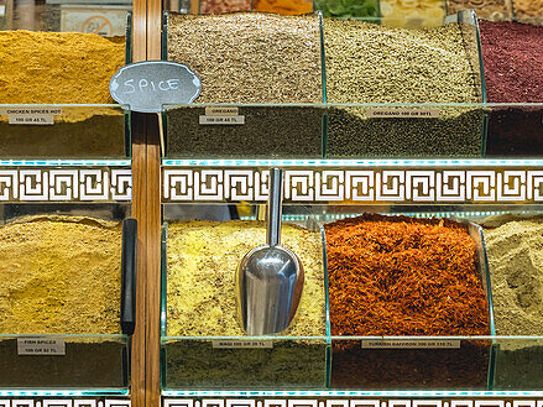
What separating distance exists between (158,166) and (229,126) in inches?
7.3

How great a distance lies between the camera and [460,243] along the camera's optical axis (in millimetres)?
2341

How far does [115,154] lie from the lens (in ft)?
7.35

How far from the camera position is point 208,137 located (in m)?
2.23

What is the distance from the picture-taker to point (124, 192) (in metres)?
2.28

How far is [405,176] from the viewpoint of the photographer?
2378 mm

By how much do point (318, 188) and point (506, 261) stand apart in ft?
1.46

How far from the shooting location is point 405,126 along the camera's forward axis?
227 cm

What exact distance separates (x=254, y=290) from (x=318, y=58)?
56 cm

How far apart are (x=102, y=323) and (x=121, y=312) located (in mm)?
56

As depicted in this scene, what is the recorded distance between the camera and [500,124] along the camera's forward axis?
2.29 meters

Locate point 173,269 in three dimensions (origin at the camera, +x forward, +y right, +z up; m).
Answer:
(2.27, -0.22, -0.15)

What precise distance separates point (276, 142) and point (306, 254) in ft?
0.89

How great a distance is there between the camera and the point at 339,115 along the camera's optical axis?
2244 millimetres

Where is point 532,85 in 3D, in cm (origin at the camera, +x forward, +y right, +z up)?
(235, 58, 26)

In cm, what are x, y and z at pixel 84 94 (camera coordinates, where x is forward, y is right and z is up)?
(223, -42, 24)

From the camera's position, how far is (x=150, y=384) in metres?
2.21

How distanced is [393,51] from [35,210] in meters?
0.92
